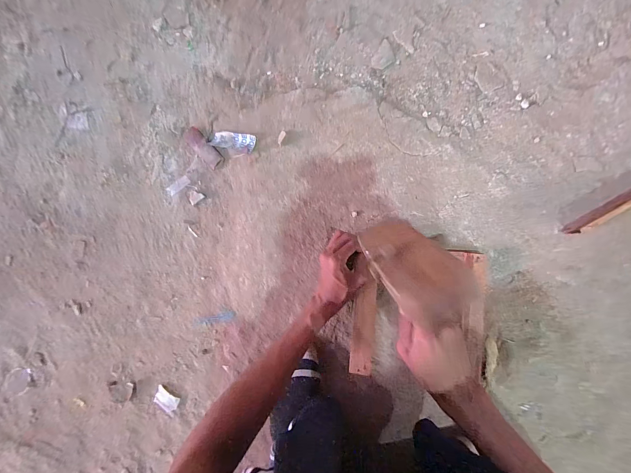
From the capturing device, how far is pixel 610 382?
0.480 metres

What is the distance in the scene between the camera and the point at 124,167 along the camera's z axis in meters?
0.580

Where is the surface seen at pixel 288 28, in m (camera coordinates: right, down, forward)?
(-0.056, -0.422, 0.569)

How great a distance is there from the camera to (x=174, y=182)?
1.885 ft

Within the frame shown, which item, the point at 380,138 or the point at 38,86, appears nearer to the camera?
the point at 380,138

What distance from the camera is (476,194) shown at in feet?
1.680

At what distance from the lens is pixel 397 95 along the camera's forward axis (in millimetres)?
540

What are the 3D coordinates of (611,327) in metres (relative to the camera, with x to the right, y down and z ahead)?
(0.507, 0.156, 0.483)

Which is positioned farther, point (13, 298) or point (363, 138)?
point (13, 298)

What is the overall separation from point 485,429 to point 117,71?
2.857 feet

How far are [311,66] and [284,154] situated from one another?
0.193 meters

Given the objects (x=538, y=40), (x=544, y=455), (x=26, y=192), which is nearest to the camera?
(x=544, y=455)

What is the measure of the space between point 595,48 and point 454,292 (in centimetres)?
62.3

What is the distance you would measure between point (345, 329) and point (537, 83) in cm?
58.4

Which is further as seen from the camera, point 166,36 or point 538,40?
point 166,36

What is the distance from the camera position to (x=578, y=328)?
48.5 cm

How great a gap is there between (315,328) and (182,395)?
320mm

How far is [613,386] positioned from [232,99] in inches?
34.12

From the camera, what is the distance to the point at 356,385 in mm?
507

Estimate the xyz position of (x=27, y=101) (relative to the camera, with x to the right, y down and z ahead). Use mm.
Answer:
(-615, -288, 599)

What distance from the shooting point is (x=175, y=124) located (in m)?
0.580

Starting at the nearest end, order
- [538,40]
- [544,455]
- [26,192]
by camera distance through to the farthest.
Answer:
[544,455] < [538,40] < [26,192]

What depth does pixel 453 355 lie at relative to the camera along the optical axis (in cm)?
33.1
